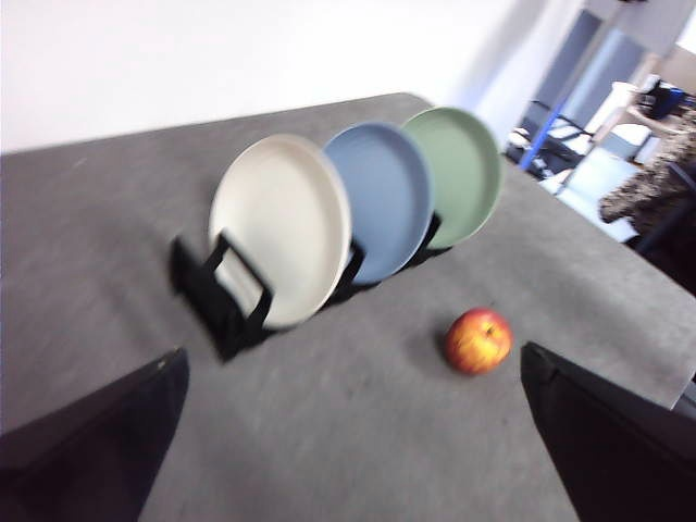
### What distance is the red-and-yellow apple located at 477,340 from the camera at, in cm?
Somewhere near 57.0 cm.

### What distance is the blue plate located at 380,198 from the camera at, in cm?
Somewhere near 63.3 cm.

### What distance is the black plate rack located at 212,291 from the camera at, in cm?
Somewhere near 50.7 cm.

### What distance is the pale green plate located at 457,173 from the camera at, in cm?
Somewhere near 71.2 cm.

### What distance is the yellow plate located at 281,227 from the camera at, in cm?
Somewhere near 57.1 cm.

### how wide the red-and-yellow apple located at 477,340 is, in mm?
85 mm or so.

